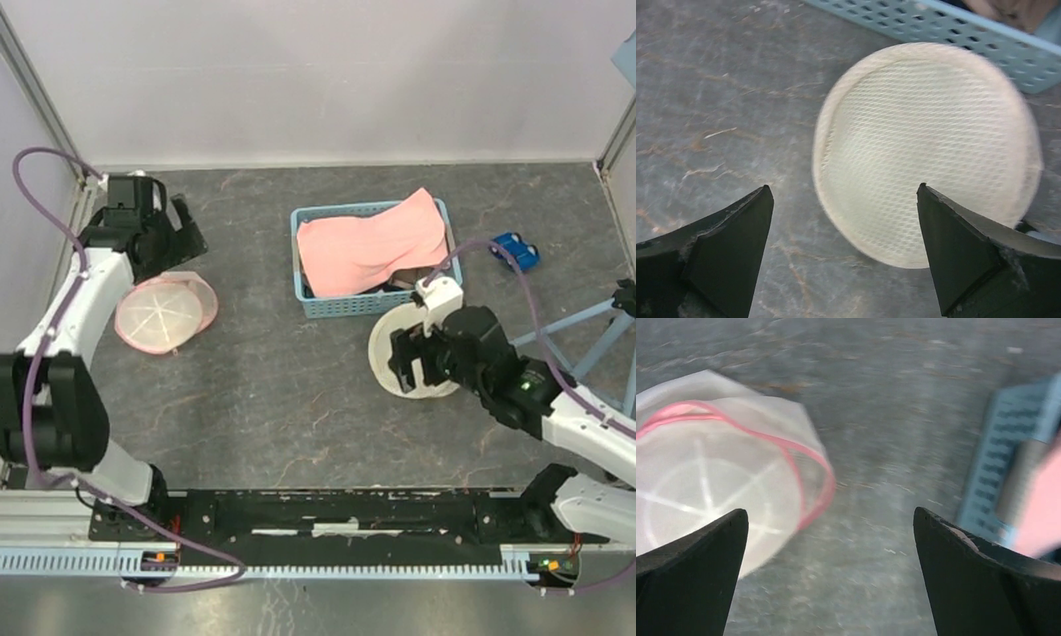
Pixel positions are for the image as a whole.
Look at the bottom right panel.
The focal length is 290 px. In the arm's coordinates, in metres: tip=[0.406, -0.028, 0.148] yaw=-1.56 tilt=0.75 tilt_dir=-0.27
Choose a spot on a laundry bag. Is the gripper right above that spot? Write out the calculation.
Laundry bag: pixel (699, 496)
Where the gripper would land: (798, 478)
Error right in the image ≈ -0.078 m
Error up in the image ≈ -0.006 m
Image right, in the arm's axes = (cos(yaw), sin(yaw)) = (cos(-1.56), sin(-1.56)) = (0.011, -1.000)
Image up, in the arm's axes = (-sin(yaw), cos(yaw)) = (1.000, 0.011)
Move = error right × image right + error up × image up = -0.078 × (0.011, -1.000) + (-0.006) × (1.000, 0.011) = (-0.007, 0.078) m
Goal = tip + move = (0.406, -0.028) + (-0.007, 0.078) = (0.399, 0.050) m
Length of the move = √((-0.007)² + 0.078²) = 0.078 m
Lined up (within 0.02 m)? 0.078 ≥ 0.02, so no
